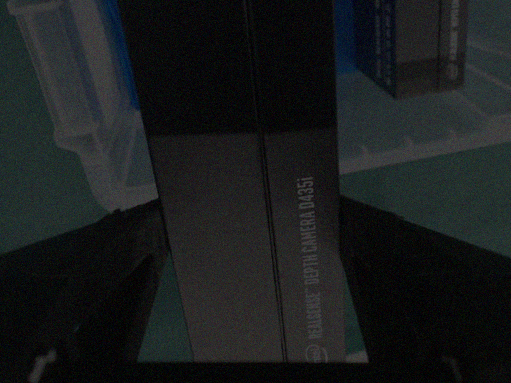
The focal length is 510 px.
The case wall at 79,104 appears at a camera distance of 284 mm.
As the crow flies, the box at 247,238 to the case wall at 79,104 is 172 mm.
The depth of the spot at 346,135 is 355 mm.
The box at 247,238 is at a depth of 154 mm.
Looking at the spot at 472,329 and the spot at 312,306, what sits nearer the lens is the spot at 472,329.
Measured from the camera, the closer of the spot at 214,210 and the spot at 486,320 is the spot at 486,320.
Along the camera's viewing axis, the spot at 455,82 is 365 mm out.
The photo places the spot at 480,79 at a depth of 388 mm.
